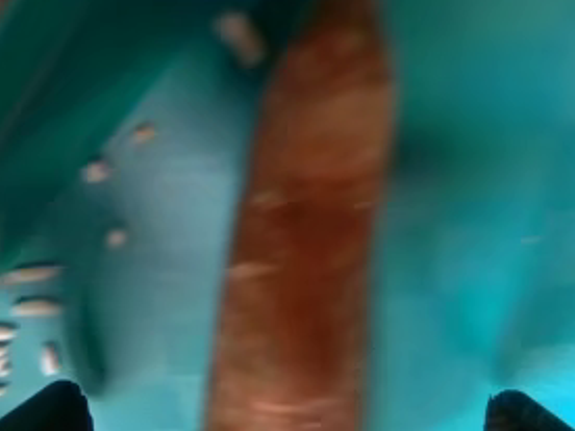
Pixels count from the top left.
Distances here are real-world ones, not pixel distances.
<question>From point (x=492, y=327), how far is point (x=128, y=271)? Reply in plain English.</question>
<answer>Somewhere around 0.051 m.</answer>
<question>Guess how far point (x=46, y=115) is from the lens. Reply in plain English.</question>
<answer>Estimated at 0.073 m.</answer>
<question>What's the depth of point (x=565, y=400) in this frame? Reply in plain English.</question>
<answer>About 0.106 m.</answer>
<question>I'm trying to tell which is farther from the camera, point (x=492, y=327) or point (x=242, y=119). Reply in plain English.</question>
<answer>Point (x=492, y=327) is the more distant one.</answer>
